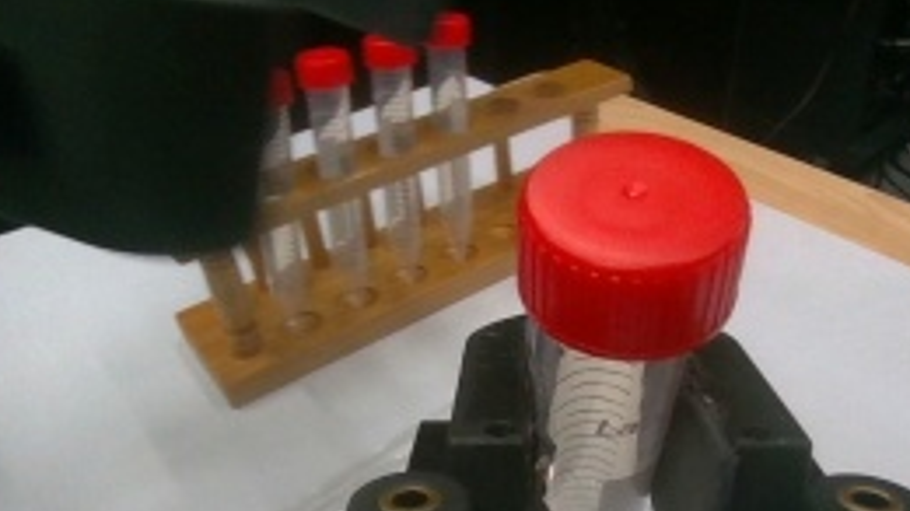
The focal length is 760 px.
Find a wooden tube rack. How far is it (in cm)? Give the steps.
Location: (257, 351)
Edge pixels: (371, 137), (451, 300)
Size in pixels = sqrt((451 - 371)^2 + (300 - 137)^2) = 182 px
Real size: about 8.8 cm
Depth = focal length * real size / size in pixels = 760 * 8.8 / 182 = 36.7 cm
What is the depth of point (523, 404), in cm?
7.9
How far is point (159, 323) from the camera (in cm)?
38.7
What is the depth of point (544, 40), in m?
1.61
